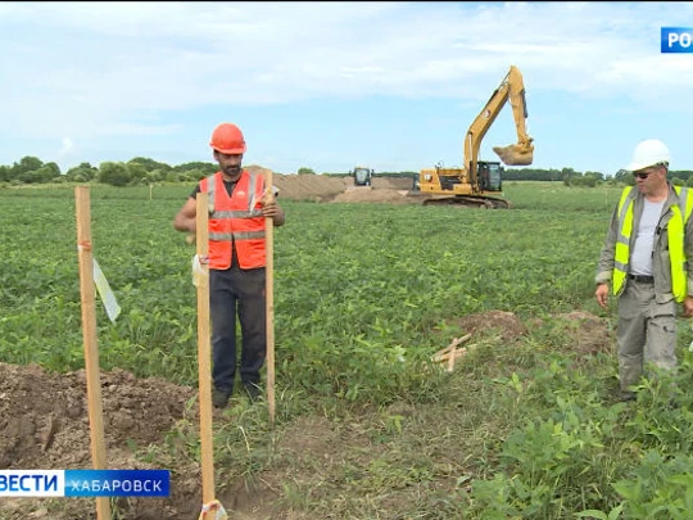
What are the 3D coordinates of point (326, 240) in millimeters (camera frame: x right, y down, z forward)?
(-439, -430, 15316)

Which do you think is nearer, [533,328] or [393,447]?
[393,447]

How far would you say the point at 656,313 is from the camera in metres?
4.67

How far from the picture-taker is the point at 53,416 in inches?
177

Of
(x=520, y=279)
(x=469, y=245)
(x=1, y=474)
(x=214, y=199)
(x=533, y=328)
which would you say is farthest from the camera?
(x=469, y=245)

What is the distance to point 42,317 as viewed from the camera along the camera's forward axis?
23.5 feet

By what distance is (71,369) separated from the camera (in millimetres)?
5373

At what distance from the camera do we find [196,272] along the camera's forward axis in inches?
122

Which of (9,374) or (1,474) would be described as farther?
(9,374)

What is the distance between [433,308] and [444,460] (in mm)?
3044

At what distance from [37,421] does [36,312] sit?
9.35 feet

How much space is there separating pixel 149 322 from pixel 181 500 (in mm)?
2398

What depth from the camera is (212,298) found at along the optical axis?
200 inches

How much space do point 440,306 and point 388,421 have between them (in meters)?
2.85

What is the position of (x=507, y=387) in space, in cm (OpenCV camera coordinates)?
(121, 96, 509)

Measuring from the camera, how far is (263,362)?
517cm

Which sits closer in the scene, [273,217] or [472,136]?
[273,217]

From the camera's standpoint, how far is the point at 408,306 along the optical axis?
277 inches

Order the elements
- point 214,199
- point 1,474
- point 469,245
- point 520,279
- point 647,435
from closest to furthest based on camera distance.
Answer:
1. point 1,474
2. point 647,435
3. point 214,199
4. point 520,279
5. point 469,245

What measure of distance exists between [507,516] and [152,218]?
20041 millimetres

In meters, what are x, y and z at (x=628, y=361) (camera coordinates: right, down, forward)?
(2.07, 0.75, 4.93)

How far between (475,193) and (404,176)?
66.5 ft

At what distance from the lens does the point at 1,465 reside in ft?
13.9
